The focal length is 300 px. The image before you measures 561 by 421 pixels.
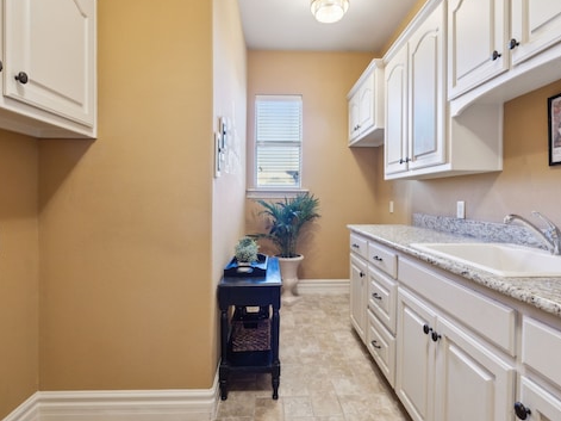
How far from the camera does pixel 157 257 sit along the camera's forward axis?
1.62m

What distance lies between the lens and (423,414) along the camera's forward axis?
1391 mm

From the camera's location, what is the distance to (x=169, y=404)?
164 cm

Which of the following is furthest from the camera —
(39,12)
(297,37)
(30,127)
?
(297,37)

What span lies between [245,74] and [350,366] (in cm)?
317

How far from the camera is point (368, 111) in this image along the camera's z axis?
2.92 m

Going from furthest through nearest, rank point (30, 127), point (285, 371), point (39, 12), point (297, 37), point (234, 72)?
point (297, 37), point (234, 72), point (285, 371), point (30, 127), point (39, 12)

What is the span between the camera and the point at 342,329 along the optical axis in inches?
108

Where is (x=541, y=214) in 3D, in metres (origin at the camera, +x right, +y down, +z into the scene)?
(1.21, 0.01, 1.38)

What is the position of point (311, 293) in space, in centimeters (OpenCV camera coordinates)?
(38, 101, 372)

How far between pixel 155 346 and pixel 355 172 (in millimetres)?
2885

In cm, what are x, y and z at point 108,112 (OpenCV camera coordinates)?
(-90, -52, 158)

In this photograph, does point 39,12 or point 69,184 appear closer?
point 39,12

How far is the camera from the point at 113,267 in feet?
5.30

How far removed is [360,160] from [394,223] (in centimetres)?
96

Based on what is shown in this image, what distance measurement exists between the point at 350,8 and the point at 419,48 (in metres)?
1.19

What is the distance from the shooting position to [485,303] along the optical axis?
0.97 m

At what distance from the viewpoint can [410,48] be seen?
211 cm

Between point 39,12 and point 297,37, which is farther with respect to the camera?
point 297,37

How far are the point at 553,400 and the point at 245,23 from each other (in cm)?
354

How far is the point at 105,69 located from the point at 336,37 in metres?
2.65

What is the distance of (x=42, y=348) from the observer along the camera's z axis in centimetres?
163
